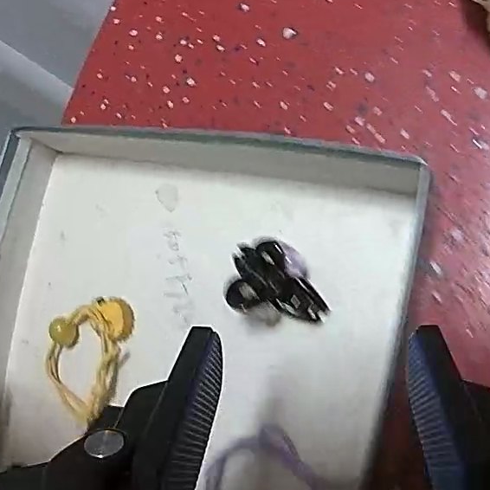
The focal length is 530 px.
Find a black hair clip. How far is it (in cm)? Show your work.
Pixel: (270, 267)
Endpoints: (275, 309), (285, 244)
Apparent size = √((285 − 275)² + (309 − 244)²) = 66 px
Physical size ≈ 2.3 cm
Distance = focal length × physical size ÷ apparent size = 530 × 2.3 ÷ 66 = 18.5 cm
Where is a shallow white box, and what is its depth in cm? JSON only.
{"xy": [140, 216], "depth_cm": 23.4}
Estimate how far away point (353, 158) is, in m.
0.18
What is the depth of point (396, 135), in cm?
20.5
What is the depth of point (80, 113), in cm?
27.3
